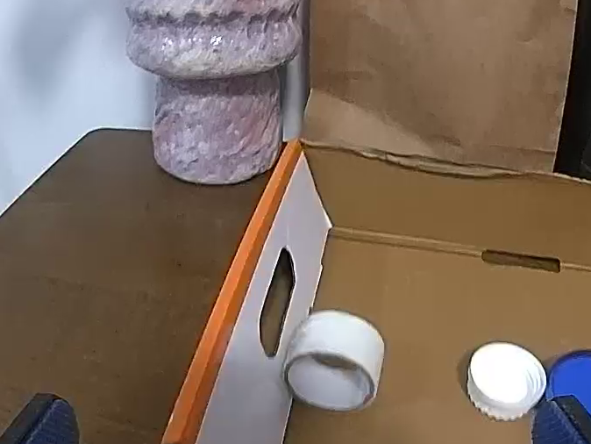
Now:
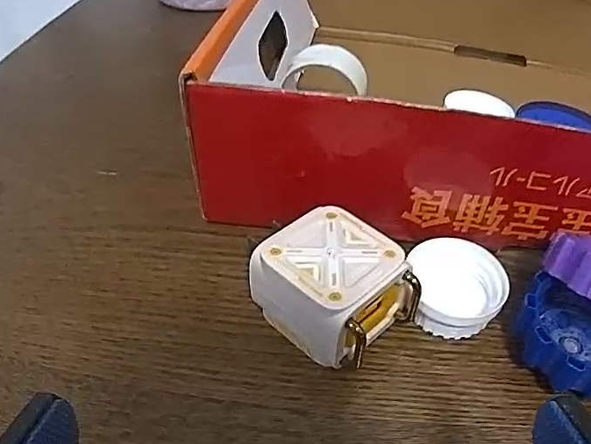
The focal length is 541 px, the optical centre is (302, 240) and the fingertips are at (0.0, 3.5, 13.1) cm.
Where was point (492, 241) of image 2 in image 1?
out of view
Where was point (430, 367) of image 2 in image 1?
out of view
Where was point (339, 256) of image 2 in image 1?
out of view
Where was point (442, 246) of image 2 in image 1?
out of view
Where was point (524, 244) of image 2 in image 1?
out of view
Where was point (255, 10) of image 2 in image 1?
[259, 267]
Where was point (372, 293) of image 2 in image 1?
out of view
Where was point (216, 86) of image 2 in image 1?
out of view
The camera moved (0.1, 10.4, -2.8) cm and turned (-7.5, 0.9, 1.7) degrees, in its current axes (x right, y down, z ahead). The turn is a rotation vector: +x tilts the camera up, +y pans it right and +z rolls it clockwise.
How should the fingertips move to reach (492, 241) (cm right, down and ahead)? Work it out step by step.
Match in image 1: out of view, so can't triangulate
Estimated depth ≈ 21.9 cm
Right of the camera ≈ 8.0 cm
Down from the camera ≈ 0.1 cm
From the fingertips = (right, down, depth) - fingertips = (8.0, 0.1, 21.9) - (0.0, 3.5, 13.1) = (8.0, -3.4, 8.8) cm
Would closing now pinch that exact spot? no
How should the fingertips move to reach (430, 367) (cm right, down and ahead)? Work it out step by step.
Match in image 1: out of view, so can't triangulate
Estimated depth ≈ 18.4 cm
Right of the camera ≈ 4.5 cm
Down from the camera ≈ 4.5 cm
From the fingertips = (right, down, depth) - fingertips = (4.5, 4.5, 18.4) - (0.0, 3.5, 13.1) = (4.5, 1.0, 5.3) cm
Would closing now pinch that exact spot? no
